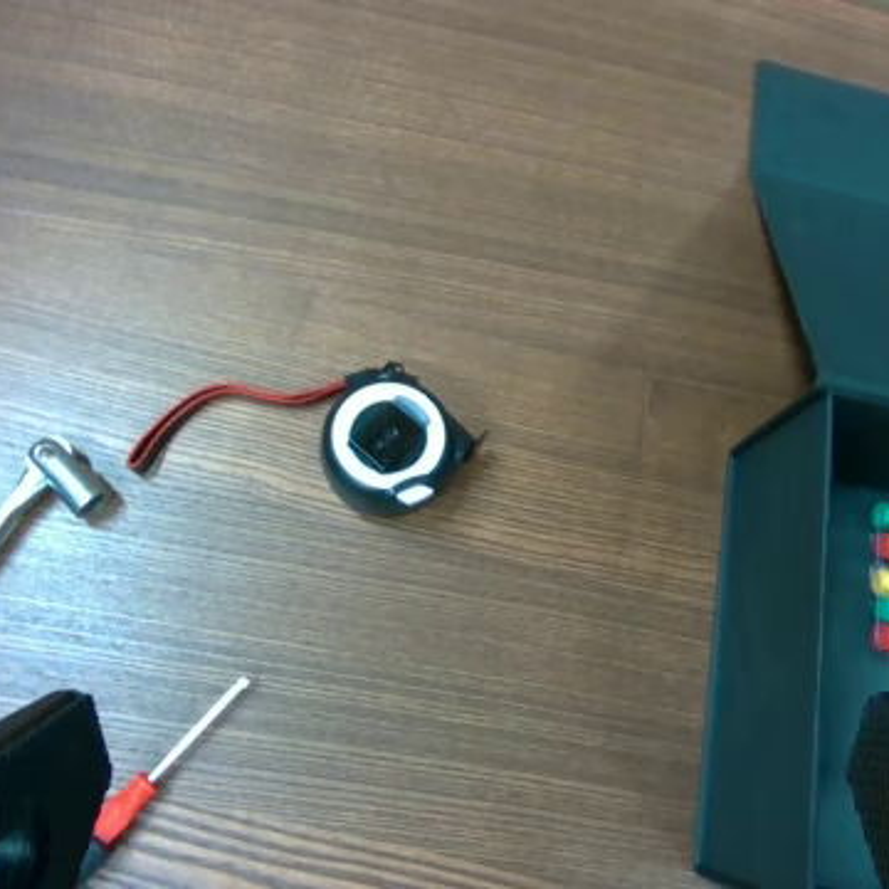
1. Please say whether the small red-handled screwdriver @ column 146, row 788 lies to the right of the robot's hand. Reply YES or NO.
NO
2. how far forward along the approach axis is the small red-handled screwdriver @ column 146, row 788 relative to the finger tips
13.4 cm
